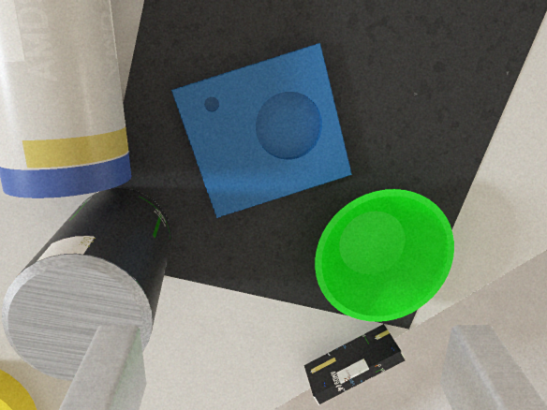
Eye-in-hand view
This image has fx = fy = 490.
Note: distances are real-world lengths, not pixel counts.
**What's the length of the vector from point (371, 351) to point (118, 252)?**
21.2 centimetres

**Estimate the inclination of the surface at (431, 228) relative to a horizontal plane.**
57 degrees

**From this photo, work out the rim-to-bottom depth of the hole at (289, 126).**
0.7 centimetres

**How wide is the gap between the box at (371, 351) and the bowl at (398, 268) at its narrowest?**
2.2 centimetres

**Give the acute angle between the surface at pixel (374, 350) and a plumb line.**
0 degrees

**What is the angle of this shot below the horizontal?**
72 degrees

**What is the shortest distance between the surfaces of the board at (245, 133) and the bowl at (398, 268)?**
1.9 centimetres

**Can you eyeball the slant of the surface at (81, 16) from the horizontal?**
46 degrees

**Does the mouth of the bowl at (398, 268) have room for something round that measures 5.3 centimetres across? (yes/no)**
Yes

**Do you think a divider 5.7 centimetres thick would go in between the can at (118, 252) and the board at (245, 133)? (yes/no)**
No

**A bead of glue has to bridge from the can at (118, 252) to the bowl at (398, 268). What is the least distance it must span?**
9.5 centimetres

